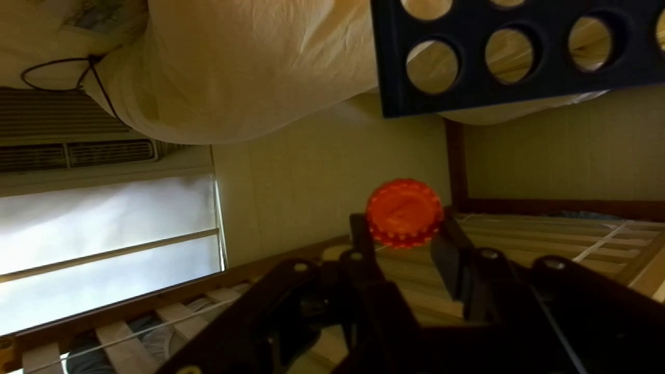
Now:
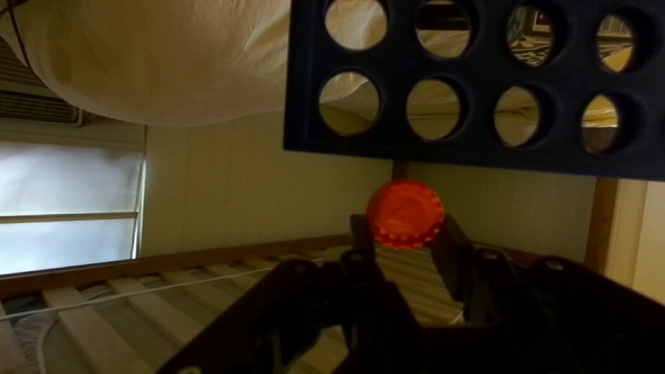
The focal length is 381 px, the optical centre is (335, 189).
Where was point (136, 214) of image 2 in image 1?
[217, 230]
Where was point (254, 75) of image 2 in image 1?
[311, 74]
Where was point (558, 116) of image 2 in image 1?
[631, 33]
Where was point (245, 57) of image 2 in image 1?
[302, 59]
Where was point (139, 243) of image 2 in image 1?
[225, 256]
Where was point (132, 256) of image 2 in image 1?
[221, 269]
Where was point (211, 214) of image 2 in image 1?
[282, 218]
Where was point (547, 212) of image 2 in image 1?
[627, 154]
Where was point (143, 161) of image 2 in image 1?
[214, 181]
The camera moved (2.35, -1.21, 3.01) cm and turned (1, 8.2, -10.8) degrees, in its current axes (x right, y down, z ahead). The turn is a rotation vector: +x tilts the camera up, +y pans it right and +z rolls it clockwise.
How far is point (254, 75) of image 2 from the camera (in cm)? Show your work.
In image 1: (311, 74)
Lens distortion: small
With the camera's turn undone = (311, 74) rotated by (-1, -8.2, 10.8) degrees = (278, 72)
Parallax in x = 278 − 254 = 24 px
Pixels from centre = 278 − 335 = -57 px
Depth = (focal length × move right − pixels from centre × move ahead) ÷ parallax = (381 × 2.35 − (-57) × 3.01) ÷ 24 = (895.35 − (-171.57)) ÷ 24 = 1066.92 ÷ 24 = 44.5 cm
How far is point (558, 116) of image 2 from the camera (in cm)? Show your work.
In image 1: (631, 33)
Lens distortion: small
With the camera's turn undone = (631, 33) rotated by (-1, -8.2, 10.8) degrees = (571, 103)
Parallax in x = 571 − 558 = 13 px
Pixels from centre = 571 − 335 = 236 px
Depth = (focal length × move right − pixels from centre × move ahead) ÷ parallax = (381 × 2.35 − 236 × 3.01) ÷ 13 = (895.35 − 710.36) ÷ 13 = 184.99 ÷ 13 = 14.2 cm
